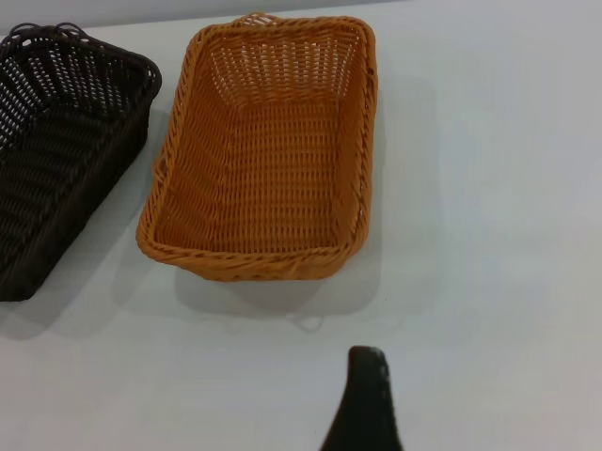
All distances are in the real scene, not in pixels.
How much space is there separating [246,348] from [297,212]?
0.456ft

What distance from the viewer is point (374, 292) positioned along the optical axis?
502 millimetres

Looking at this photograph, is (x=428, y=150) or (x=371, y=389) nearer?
(x=371, y=389)

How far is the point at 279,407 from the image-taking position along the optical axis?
46.3cm

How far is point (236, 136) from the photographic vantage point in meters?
0.608

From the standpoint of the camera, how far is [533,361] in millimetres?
456

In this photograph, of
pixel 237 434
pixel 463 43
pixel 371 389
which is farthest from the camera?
pixel 463 43

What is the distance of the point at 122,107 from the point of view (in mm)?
625

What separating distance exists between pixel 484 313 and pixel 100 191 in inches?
14.95

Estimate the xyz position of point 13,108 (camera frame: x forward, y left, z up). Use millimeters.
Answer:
(640, 312, 135)

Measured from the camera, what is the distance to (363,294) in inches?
19.79

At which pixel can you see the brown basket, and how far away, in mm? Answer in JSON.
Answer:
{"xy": [269, 159], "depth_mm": 587}

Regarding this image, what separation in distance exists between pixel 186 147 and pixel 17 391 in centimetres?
25.8

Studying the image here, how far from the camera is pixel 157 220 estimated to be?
0.469 metres

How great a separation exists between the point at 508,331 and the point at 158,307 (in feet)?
0.993

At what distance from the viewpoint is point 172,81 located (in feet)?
2.191

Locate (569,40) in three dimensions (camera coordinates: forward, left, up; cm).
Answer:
(62.2, -29.5, 20.5)

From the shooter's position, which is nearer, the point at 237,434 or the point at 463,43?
the point at 237,434
